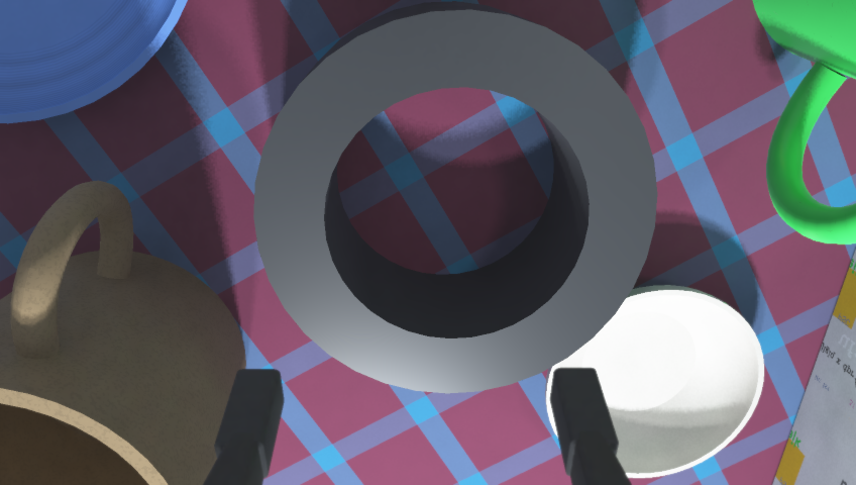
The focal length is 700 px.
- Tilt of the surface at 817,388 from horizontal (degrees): 90°
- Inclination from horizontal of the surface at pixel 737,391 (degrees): 60°
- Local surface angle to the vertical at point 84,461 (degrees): 4°
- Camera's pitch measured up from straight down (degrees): 22°
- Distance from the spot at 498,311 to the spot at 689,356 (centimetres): 10 centimeters
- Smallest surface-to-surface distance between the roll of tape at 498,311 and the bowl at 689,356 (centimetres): 1 centimeter
